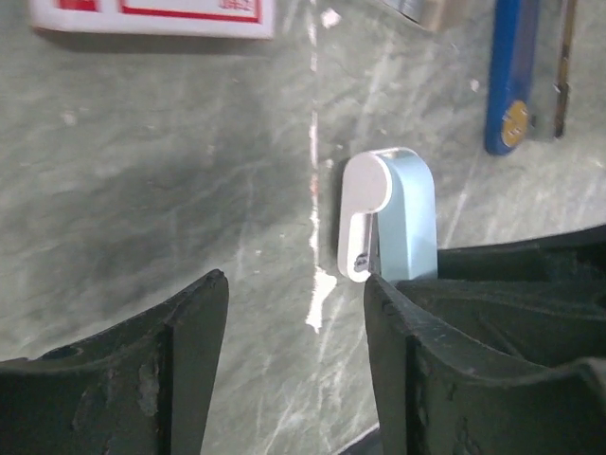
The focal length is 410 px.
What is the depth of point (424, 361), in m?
0.07
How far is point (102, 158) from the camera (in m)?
0.13
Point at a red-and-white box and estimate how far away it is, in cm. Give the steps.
Location: (196, 18)
Endpoints: (32, 19), (273, 19)
Apparent size = 273 - 32 = 241 px
Physical size ≈ 6.8 cm
Distance from the camera = focal length × physical size / apparent size = 410 × 6.8 / 241 = 11.6 cm
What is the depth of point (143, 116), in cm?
13.5
